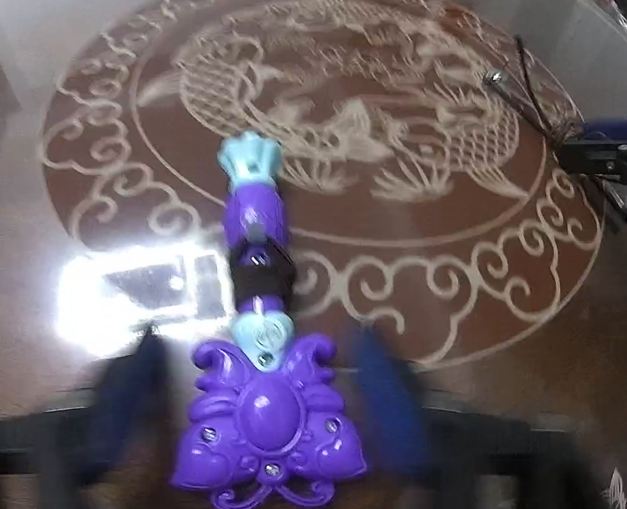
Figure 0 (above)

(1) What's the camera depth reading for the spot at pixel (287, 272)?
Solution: about 118 millimeters
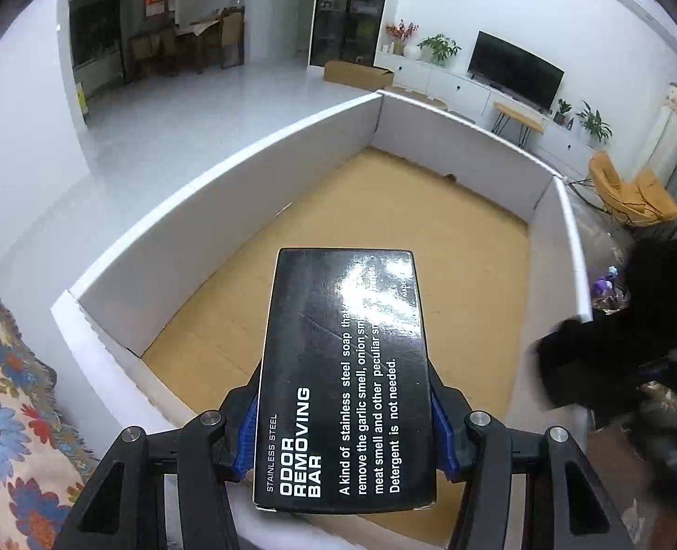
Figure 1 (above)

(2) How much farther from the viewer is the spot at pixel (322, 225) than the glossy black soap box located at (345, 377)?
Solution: about 210 millimeters
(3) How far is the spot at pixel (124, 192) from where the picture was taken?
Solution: about 1124 millimeters
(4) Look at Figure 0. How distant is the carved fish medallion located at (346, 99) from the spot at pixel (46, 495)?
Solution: about 222 millimeters
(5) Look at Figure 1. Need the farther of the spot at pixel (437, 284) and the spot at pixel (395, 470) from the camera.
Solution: the spot at pixel (437, 284)
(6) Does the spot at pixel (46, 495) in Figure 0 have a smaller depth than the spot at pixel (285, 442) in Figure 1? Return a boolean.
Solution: true
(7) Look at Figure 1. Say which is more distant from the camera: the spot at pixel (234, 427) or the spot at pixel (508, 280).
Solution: the spot at pixel (508, 280)
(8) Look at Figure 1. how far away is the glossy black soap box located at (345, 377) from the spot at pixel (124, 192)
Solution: about 1585 millimeters
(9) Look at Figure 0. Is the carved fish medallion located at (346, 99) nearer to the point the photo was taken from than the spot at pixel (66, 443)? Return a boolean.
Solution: false
